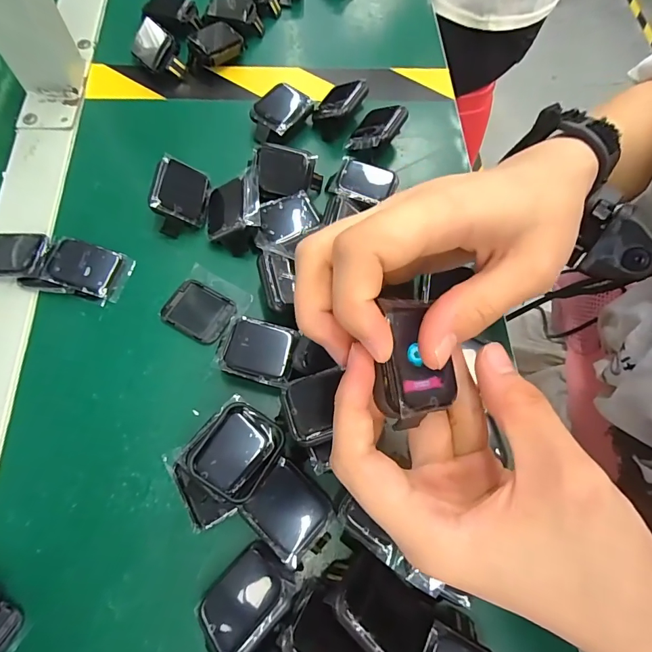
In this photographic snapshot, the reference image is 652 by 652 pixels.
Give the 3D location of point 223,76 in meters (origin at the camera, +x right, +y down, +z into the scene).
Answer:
(-0.086, -0.209, 0.339)

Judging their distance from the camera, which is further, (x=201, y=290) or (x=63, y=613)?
(x=201, y=290)

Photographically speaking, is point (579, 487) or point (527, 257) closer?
point (579, 487)

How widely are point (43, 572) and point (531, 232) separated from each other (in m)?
0.270

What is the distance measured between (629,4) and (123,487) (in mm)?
2367

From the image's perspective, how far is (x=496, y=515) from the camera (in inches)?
5.21

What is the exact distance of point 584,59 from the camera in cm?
150.2

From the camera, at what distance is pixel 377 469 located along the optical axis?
139 mm

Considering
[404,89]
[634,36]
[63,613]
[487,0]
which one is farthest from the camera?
[634,36]

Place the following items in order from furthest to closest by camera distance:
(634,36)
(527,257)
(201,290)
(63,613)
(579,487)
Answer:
(634,36), (201,290), (63,613), (527,257), (579,487)

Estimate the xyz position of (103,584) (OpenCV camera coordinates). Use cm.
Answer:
(-11.0, 12.8, 20.0)

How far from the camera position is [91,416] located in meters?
0.229

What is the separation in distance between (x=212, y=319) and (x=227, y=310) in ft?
0.037

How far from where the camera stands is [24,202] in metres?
0.270

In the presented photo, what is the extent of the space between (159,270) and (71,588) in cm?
17.9

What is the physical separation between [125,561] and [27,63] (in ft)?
1.098

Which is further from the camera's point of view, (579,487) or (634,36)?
(634,36)

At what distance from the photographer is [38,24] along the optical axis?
274 millimetres

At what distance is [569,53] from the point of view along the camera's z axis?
4.942ft

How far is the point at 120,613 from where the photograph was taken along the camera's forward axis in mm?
196

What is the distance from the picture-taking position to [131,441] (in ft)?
0.740

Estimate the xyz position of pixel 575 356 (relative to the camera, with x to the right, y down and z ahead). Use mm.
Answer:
(218, 27, 354)

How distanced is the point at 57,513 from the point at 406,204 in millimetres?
229
